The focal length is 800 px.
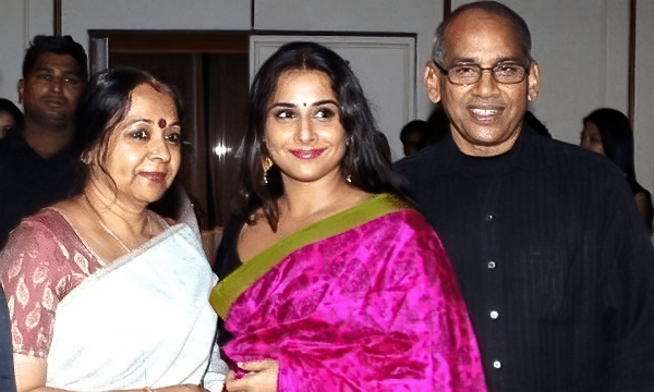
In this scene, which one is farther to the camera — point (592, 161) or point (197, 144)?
point (197, 144)

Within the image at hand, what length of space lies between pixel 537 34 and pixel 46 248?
4736mm

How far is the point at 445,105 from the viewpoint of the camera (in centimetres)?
223

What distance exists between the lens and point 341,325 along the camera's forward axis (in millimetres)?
1955

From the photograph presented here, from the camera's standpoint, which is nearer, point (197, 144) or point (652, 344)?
point (652, 344)

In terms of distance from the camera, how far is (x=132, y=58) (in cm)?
809

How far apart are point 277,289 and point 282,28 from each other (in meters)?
4.05

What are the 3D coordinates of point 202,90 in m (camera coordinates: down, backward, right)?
(-1.10, -8.34, -1.30)

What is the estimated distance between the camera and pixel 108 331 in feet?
6.48

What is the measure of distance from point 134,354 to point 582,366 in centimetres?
115

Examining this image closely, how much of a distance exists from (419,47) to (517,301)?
3.99 metres

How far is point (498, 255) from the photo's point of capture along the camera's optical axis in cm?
210

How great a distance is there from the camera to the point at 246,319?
6.84 ft

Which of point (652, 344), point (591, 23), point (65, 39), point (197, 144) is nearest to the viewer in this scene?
point (652, 344)

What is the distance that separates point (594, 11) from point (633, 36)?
13.2 inches

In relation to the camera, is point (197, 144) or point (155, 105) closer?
point (155, 105)

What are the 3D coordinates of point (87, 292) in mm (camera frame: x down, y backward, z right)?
(236, -1958, -586)

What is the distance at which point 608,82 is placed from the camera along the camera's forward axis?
5871 millimetres

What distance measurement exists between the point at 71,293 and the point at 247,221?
22.4 inches

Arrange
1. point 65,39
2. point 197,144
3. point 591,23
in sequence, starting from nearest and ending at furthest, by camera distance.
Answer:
1. point 65,39
2. point 591,23
3. point 197,144

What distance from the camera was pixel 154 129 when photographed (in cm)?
212

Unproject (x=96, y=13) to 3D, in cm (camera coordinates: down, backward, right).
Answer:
(-133, -581, -167)

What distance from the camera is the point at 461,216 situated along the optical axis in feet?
7.07
